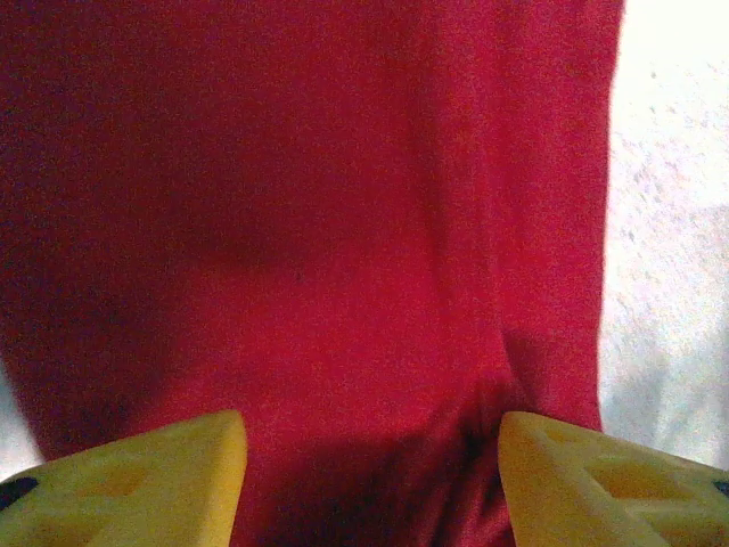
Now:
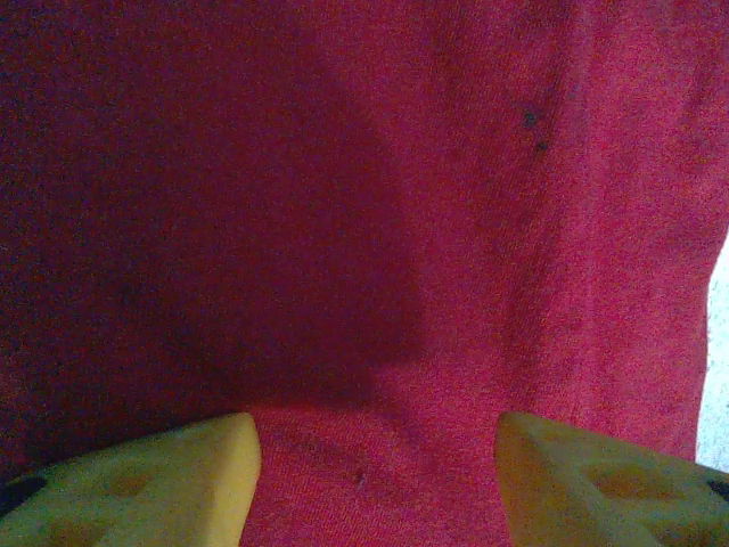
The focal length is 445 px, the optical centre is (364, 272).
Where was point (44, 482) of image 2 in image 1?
on the gripper
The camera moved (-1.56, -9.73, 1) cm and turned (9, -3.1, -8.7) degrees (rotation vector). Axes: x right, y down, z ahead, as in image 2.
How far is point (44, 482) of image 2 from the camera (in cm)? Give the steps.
Same point in image 1: it moves with the camera, so can't triangulate
Estimated depth ≈ 6.3 cm
